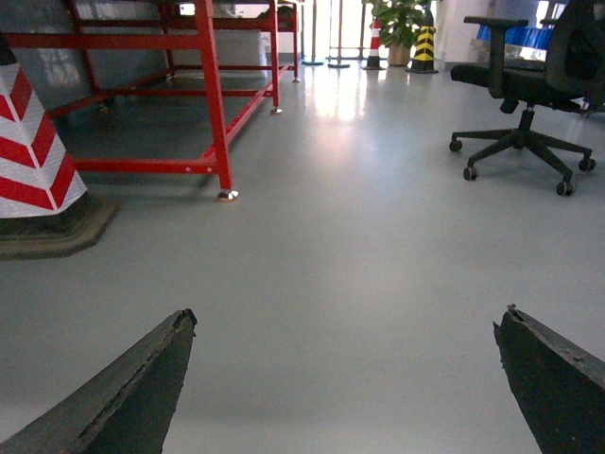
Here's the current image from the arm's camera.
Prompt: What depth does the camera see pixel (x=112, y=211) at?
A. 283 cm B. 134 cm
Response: B.

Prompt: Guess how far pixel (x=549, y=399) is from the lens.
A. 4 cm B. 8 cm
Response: B.

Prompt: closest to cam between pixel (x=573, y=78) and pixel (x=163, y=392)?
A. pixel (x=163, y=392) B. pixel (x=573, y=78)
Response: A.

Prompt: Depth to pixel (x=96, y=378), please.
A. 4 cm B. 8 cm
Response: B.

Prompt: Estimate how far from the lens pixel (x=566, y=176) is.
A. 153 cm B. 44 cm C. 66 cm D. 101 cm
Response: A.

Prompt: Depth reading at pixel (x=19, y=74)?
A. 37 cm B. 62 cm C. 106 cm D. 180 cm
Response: C.

